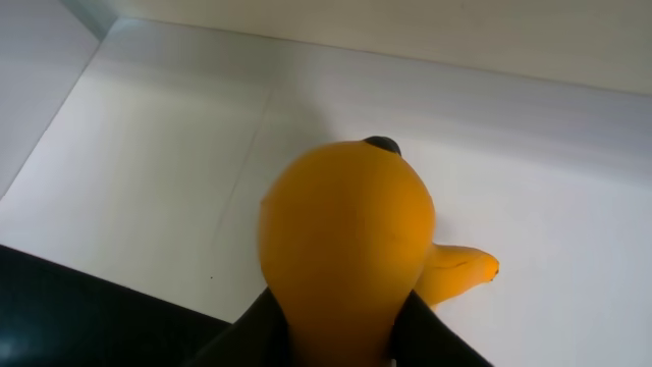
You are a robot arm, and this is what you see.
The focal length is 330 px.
**Question:** How big is the gap between the gripper tips and the orange toy at (346, 245), in centimetres? No need to be exact. Reply in plain English.
**Answer:** The orange toy at (346, 245) sits 3 cm from the gripper's fingertips.

